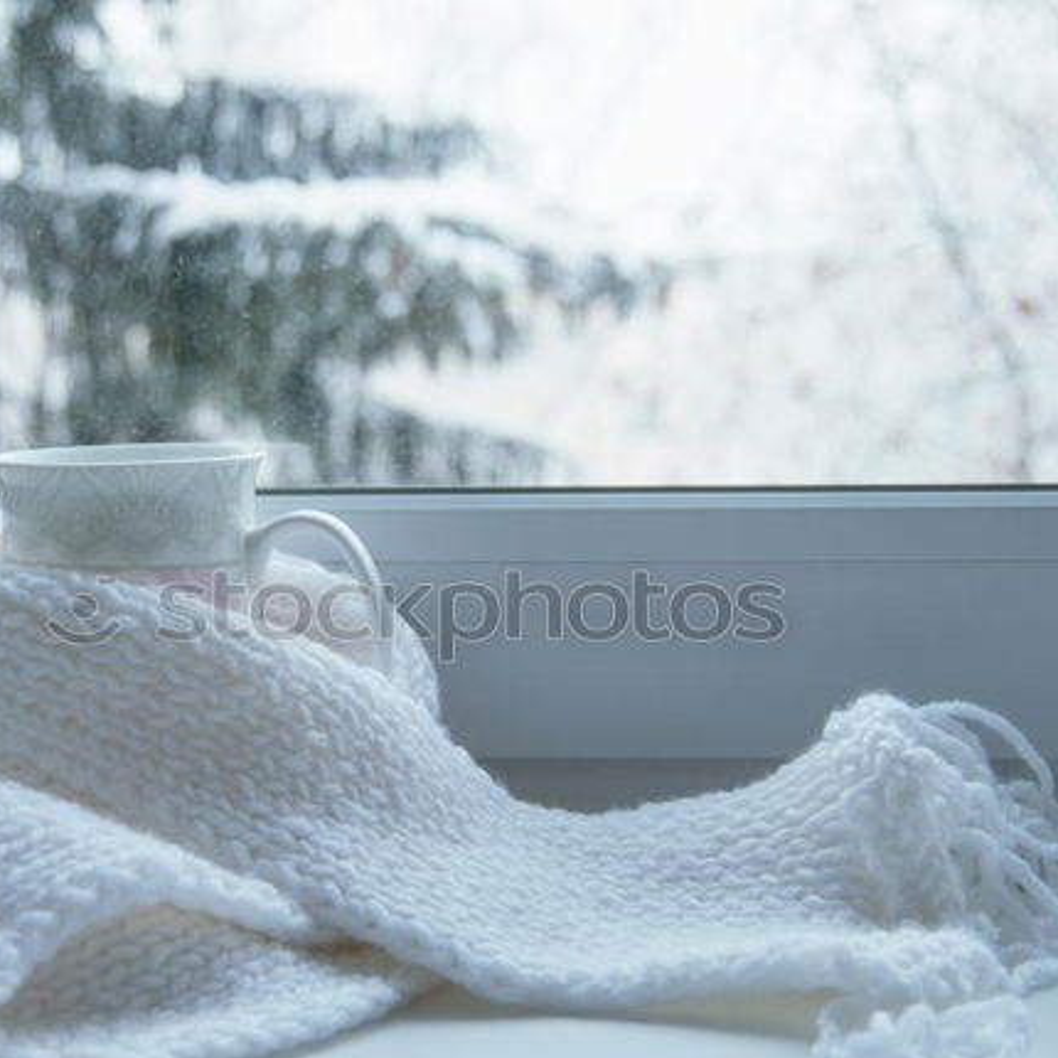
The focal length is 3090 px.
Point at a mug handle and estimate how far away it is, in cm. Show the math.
Location: (355, 562)
Opposite edges: (274, 517), (392, 626)
Size in the image = sqrt((392 - 274)^2 + (626 - 517)^2) = 161 px
Real size: about 4.9 cm
Distance = focal length * real size / size in the image = 3090 * 4.9 / 161 = 94.0 cm
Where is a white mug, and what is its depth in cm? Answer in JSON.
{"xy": [161, 513], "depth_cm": 90.8}
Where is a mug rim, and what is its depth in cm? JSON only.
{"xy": [124, 453], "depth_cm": 96.3}
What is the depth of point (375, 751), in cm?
88.9
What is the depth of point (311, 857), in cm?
86.5
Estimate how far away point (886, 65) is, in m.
0.997
